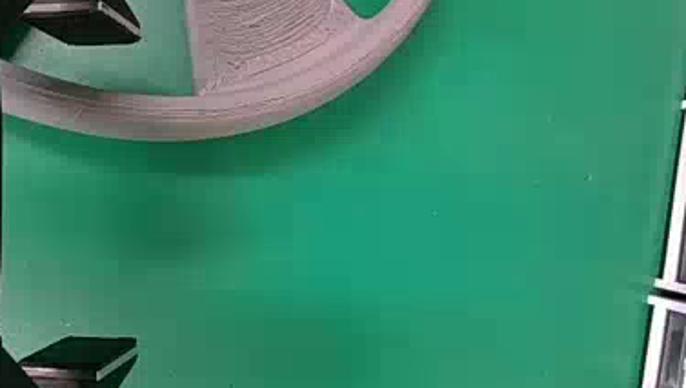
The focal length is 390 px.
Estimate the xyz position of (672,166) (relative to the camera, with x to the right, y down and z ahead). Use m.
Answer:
(0.295, -0.025, 0.357)

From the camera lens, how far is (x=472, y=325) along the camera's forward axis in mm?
278

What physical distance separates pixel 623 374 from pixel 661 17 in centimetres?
30.9

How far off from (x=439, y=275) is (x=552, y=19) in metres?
0.215

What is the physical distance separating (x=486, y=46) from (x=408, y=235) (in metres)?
0.147

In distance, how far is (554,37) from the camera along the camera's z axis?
0.996 ft

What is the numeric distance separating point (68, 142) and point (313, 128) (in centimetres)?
13.2

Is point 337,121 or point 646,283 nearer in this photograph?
point 337,121

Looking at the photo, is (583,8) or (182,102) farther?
(583,8)

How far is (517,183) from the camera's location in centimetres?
29.2

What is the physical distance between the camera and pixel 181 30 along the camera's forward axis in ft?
0.701

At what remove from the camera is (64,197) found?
0.645ft

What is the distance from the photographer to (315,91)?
0.198 m

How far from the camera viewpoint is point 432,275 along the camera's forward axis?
0.870 feet

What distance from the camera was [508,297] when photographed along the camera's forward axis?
290 mm

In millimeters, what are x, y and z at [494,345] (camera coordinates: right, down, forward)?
(108, 109, 285)

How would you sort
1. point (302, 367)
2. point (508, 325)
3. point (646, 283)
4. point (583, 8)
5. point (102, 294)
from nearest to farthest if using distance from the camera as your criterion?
point (102, 294) → point (302, 367) → point (508, 325) → point (583, 8) → point (646, 283)

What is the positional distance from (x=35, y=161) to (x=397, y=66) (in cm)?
21.3

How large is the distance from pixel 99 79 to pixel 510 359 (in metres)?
0.324

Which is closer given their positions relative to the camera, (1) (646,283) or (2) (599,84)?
(2) (599,84)

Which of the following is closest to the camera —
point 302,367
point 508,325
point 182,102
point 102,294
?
point 182,102

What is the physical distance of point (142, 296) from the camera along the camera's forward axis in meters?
0.209

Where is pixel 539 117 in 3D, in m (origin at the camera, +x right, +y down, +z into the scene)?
(0.148, -0.058, 0.299)
